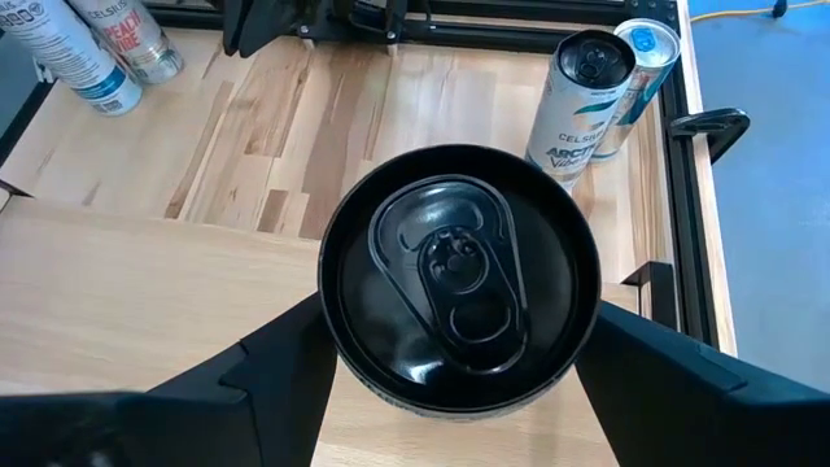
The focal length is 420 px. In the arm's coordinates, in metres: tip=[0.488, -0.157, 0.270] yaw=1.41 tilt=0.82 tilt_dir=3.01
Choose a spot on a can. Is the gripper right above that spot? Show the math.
Can: at (592, 60)
Spot straight below the gripper: (464, 305)
Error right in the picture ≈ 0.102 m
Error up in the picture ≈ 0.208 m
Picture right, in the arm's axes = (cos(yaw), sin(yaw)) = (cos(1.41), sin(1.41)) = (0.160, 0.987)
Picture up, in the arm's axes = (-sin(yaw), cos(yaw)) = (-0.987, 0.160)
Move = error right × picture right + error up × picture up = 0.102 × (0.160, 0.987) + 0.208 × (-0.987, 0.160) = (-0.189, 0.134) m
New position = tip + move = (0.488, -0.157) + (-0.189, 0.134) = (0.299, -0.023) m
Distance to move = √((-0.189)² + 0.134²) = 0.232 m
Lined up (within 0.02 m)? 0.232 ≥ 0.02, so no
